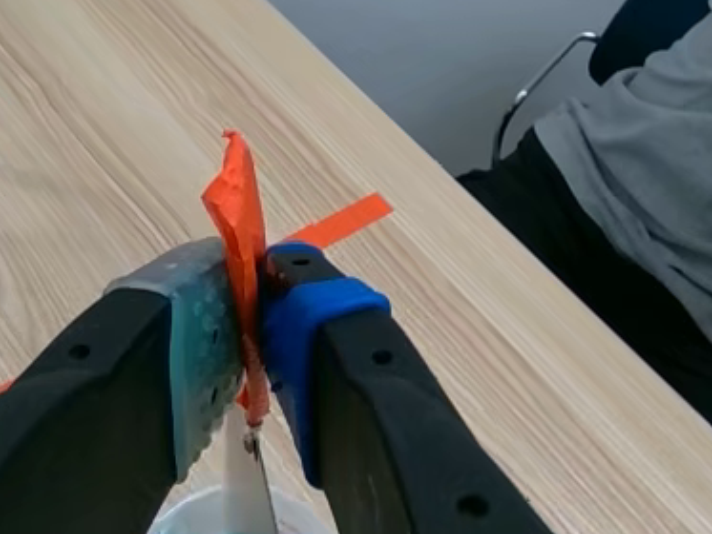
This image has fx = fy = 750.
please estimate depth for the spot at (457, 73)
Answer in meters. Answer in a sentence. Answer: The depth of the spot at (457, 73) is 1.05 meters.
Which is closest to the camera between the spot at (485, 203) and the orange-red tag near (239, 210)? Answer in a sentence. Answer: Of the spot at (485, 203) and the orange-red tag near (239, 210), the lower depth value goes to the orange-red tag near (239, 210).
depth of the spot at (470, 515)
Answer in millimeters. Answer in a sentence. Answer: Looking through the camera, the spot at (470, 515) is about 70 millimeters away.
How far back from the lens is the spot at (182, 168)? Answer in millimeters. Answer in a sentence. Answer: In camera coordinates, the spot at (182, 168) has a depth of 508 millimeters.
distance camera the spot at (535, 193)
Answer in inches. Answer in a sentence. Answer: The range from the camera to the spot at (535, 193) is 32 inches.
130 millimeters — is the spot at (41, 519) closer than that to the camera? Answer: yes
